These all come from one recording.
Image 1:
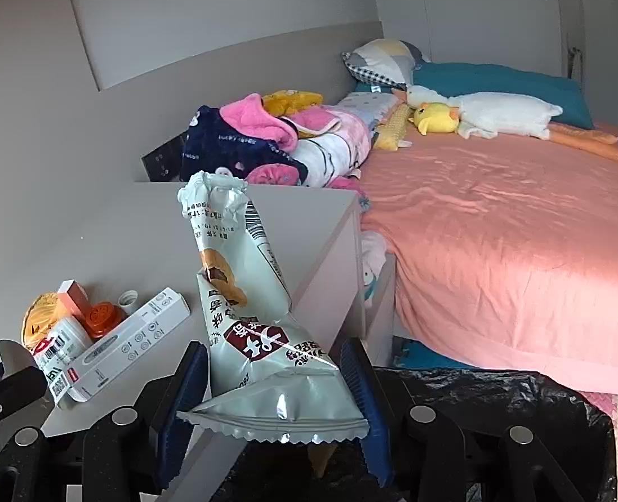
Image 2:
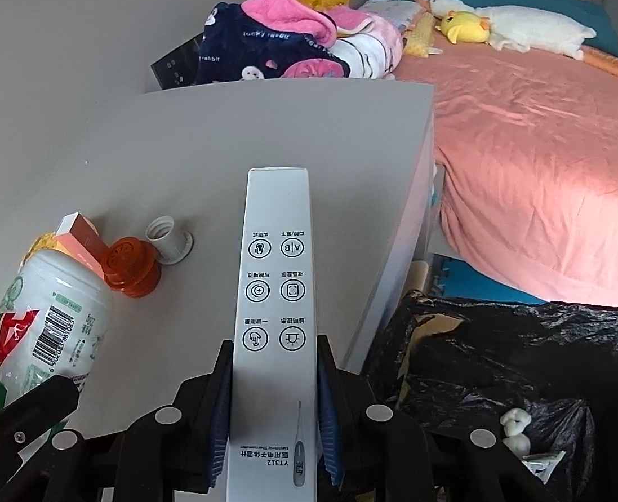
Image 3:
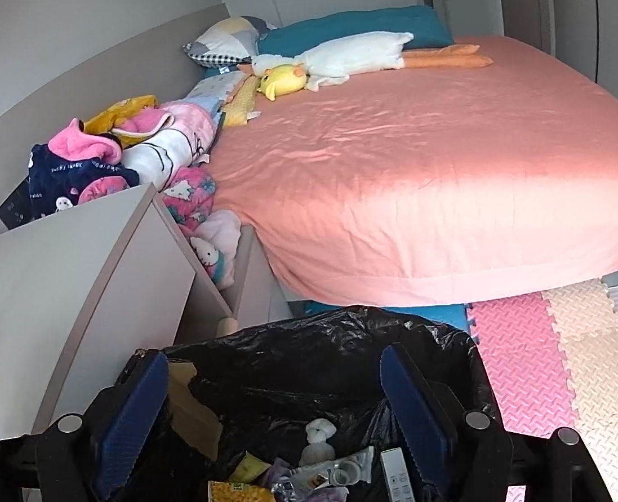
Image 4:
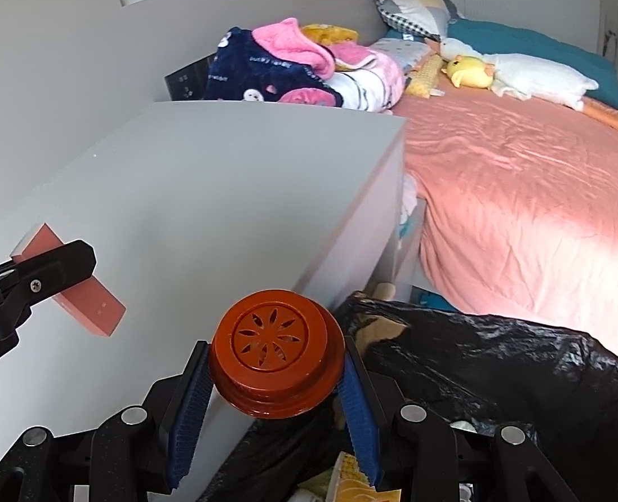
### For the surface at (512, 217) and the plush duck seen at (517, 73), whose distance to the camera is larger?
plush duck seen at (517, 73)

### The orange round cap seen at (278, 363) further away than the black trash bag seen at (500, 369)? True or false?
false

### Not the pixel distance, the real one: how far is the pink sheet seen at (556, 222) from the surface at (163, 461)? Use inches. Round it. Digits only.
34

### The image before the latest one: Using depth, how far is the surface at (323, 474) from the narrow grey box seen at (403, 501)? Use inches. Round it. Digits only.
4

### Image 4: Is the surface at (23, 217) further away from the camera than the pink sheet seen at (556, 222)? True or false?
false

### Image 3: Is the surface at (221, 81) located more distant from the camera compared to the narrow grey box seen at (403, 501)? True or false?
true

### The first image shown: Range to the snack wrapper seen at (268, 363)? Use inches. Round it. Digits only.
4

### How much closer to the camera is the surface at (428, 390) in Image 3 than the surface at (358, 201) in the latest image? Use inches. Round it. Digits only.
9

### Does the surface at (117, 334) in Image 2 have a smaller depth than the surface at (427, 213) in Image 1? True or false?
true

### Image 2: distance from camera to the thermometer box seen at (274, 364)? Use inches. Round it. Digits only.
4

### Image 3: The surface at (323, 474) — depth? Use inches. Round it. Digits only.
14

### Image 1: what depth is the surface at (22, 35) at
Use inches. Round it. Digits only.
14

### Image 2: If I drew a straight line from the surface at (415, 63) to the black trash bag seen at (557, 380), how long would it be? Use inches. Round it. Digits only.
40

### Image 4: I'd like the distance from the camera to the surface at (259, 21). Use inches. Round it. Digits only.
31

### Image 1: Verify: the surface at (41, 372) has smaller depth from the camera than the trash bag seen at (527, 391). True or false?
true

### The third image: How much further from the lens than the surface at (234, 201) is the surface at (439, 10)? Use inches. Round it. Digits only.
82

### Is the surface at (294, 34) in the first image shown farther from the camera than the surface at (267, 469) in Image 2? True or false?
true

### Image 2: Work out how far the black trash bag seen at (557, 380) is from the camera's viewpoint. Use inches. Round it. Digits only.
12

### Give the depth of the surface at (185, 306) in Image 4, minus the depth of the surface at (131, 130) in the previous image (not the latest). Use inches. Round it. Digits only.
-22

